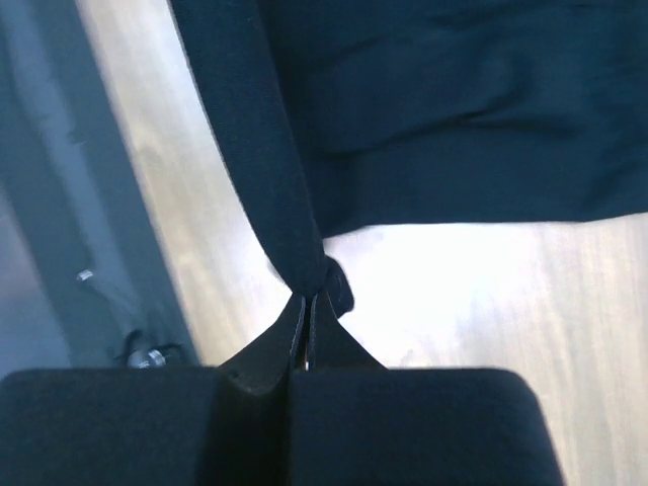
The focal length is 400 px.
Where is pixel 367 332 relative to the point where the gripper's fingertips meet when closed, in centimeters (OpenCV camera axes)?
(4.1, 5.6, 20.1)

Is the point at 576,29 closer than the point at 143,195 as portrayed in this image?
Yes

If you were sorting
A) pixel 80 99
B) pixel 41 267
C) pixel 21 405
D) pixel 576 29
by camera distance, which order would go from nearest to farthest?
pixel 21 405 < pixel 576 29 < pixel 80 99 < pixel 41 267

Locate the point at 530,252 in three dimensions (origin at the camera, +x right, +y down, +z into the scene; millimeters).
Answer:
(166, 5, 324)

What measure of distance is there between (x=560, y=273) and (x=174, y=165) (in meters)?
0.331

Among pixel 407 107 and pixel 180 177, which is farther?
pixel 180 177

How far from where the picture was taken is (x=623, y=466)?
36.7 cm

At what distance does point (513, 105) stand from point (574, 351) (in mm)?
215

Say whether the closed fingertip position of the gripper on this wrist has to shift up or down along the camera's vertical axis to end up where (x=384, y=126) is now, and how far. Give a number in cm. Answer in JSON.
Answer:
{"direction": "up", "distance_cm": 11.0}

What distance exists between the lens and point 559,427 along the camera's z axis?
36.1cm

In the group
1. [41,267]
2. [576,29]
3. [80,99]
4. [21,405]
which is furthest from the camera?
[41,267]

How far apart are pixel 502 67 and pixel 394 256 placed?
0.161 m

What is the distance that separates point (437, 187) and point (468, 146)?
1.49 inches

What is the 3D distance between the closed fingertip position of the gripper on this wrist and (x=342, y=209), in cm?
18.0

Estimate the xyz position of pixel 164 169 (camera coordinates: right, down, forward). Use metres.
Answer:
(-0.135, -0.064, 0.332)

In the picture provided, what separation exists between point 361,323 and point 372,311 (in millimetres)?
14

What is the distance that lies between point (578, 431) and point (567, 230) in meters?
0.191

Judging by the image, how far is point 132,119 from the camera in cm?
32.5

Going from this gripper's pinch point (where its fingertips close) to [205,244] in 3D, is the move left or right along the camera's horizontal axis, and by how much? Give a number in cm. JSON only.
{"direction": "left", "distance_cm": 9.9}

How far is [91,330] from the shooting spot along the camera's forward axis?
14.49 inches

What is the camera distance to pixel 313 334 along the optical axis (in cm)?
9.9

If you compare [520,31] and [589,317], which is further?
[589,317]

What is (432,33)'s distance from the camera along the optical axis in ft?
0.941

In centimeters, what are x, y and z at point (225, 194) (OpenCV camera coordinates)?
(-8.4, -4.3, 33.3)

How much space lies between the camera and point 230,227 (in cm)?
33.9

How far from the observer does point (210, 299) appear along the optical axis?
35.4cm

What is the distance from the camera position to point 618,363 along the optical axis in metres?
0.342
